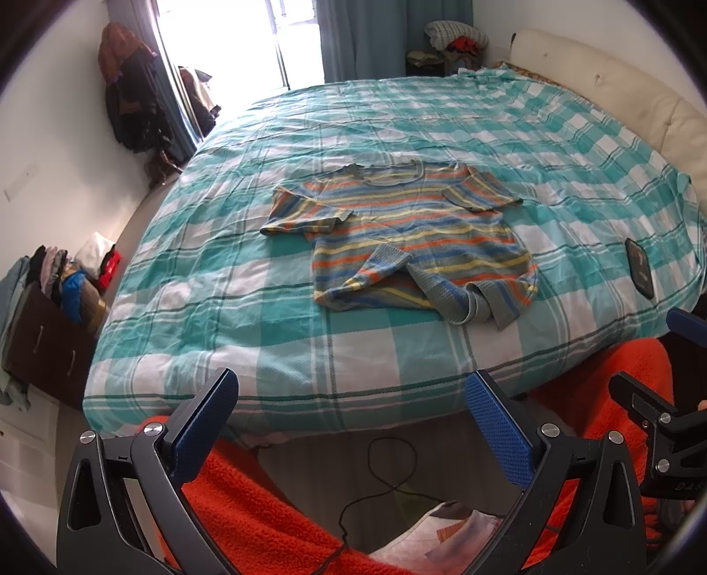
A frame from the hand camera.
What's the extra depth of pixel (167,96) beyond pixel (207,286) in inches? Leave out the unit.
46.2
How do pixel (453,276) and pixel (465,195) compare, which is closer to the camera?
pixel (453,276)
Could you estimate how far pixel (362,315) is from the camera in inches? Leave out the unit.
13.9
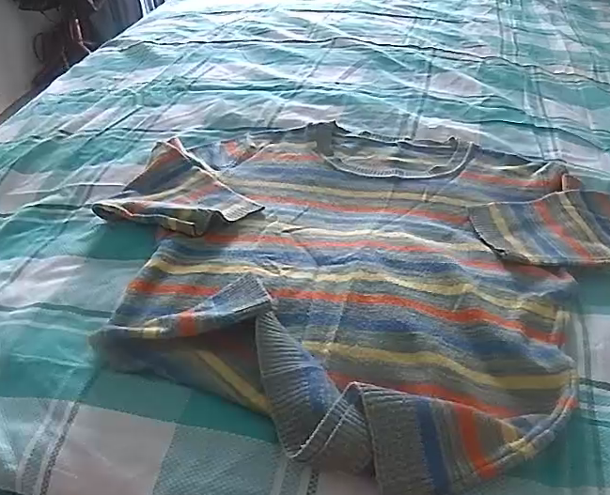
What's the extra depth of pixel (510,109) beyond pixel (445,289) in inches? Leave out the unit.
12.8
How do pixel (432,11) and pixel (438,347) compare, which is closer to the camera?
pixel (438,347)
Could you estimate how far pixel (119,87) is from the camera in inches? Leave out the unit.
36.1
